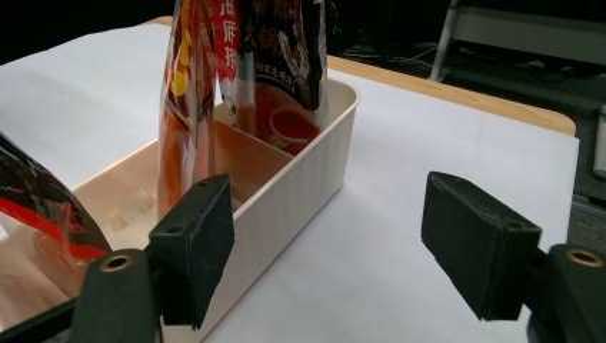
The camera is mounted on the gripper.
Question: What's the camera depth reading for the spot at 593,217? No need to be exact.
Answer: The depth is 107 cm.

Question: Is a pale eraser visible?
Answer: No.

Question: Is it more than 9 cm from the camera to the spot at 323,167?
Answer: Yes.

